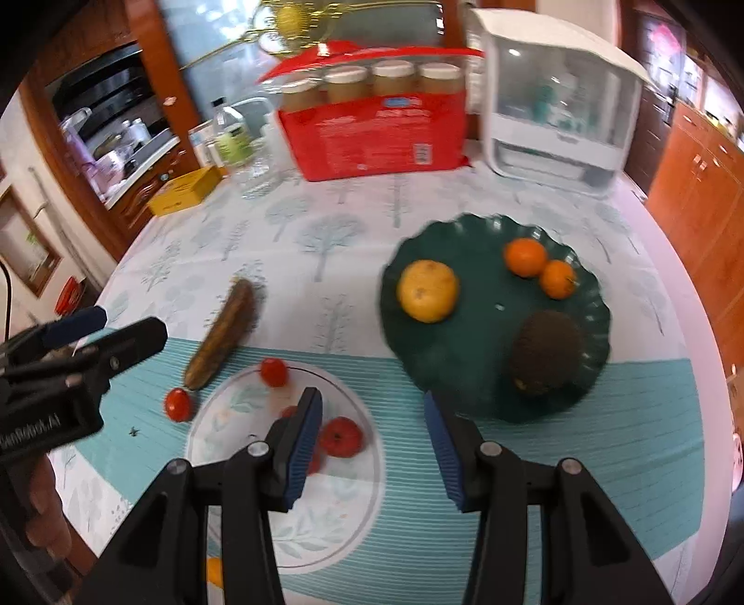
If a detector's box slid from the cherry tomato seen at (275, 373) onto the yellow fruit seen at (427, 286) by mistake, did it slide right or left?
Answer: right
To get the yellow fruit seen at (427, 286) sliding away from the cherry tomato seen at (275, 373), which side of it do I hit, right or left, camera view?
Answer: left
